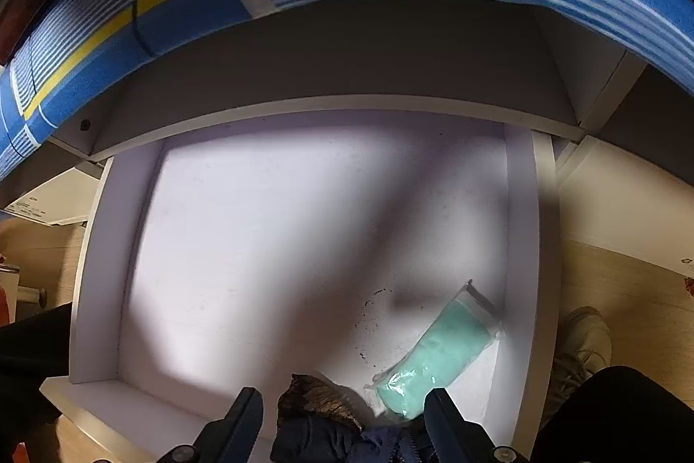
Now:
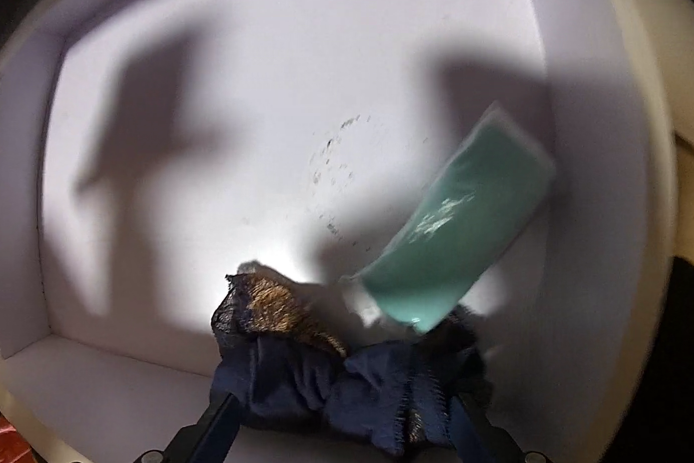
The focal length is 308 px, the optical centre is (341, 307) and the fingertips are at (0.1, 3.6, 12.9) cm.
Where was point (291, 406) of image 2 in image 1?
[327, 455]
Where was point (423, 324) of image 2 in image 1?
[408, 414]
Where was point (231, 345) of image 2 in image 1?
[290, 417]
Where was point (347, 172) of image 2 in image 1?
[375, 323]
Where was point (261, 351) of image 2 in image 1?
[311, 423]
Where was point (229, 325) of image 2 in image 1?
[291, 405]
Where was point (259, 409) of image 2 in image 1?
[306, 456]
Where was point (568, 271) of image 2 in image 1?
[501, 388]
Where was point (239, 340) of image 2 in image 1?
[296, 415]
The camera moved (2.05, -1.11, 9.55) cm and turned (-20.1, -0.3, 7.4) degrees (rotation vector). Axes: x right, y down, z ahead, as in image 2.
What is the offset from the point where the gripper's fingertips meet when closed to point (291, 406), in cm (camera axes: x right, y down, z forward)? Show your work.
Match in image 1: (327, 455)
Lens distortion: too large to triangulate
Depth: about 13.5 cm
Right of the camera: about -2.3 cm
Down from the camera: about 4.5 cm
Offset = (right, down, depth) - fingertips = (-2.3, 4.5, 13.5) - (0.1, 3.6, 12.9) = (-2.4, 0.9, 0.6) cm
Between the fingers? maybe
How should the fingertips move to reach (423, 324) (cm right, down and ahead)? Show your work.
Match in image 1: (408, 414)
Lens distortion: too large to triangulate
Depth: about 12.5 cm
Right of the camera = (x - centre x) * depth / focal length = (423 - 341) * 12.5 / 308 = 3.3 cm
Down from the camera = (y - centre y) * depth / focal length = (324 - 307) * 12.5 / 308 = 0.7 cm
Offset = (right, down, depth) - fingertips = (3.3, 0.7, 12.5) - (0.1, 3.6, 12.9) = (3.2, -2.9, -0.4) cm
Between the fingers? no
